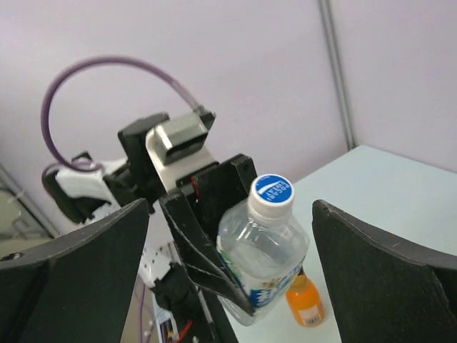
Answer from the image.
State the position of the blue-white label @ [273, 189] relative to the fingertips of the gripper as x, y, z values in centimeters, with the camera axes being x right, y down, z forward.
(3.0, -0.6, 4.0)
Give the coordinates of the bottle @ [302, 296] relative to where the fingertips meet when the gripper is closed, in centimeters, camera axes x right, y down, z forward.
(12.8, 20.4, 35.0)
